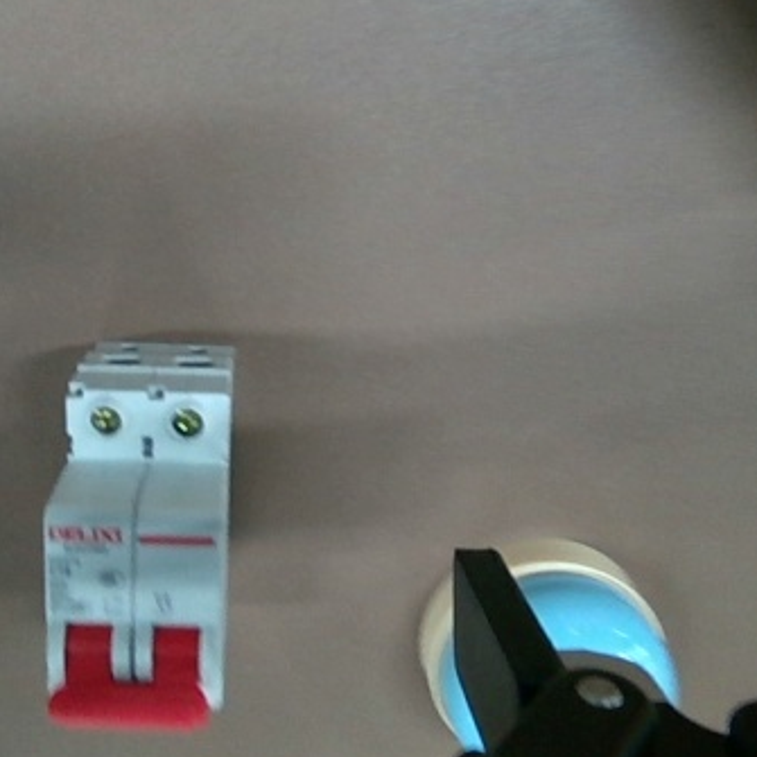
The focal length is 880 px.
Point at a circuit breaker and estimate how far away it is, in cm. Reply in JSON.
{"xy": [138, 552], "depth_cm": 17.4}
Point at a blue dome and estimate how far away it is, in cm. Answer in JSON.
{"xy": [588, 620], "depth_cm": 21.5}
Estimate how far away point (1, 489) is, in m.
0.24
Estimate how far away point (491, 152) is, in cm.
22.0
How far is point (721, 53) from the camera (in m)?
0.21
